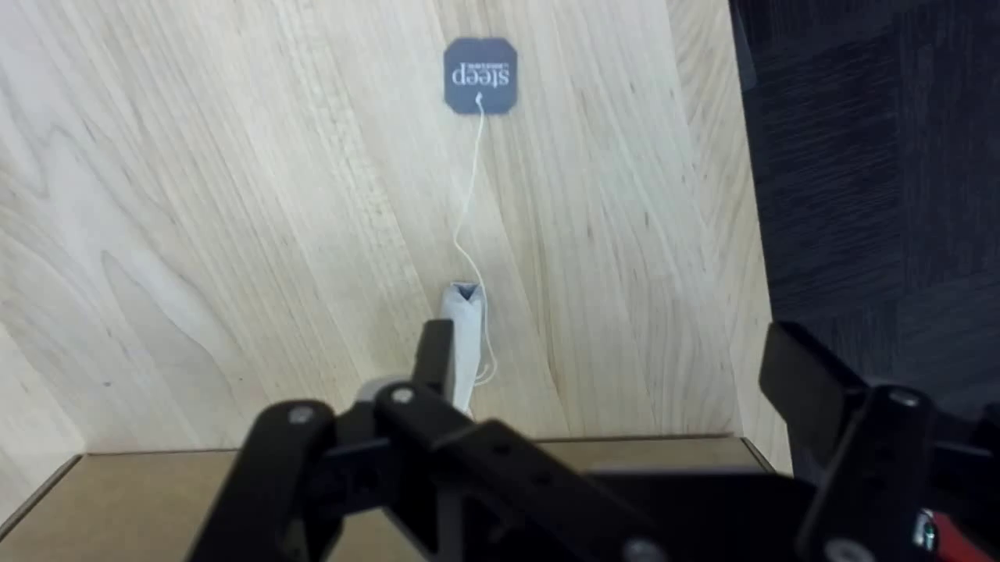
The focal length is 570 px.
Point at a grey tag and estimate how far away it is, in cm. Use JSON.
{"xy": [480, 59], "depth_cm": 22.0}
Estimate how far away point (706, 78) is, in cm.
23.0
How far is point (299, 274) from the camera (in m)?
0.24
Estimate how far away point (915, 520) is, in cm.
7.6
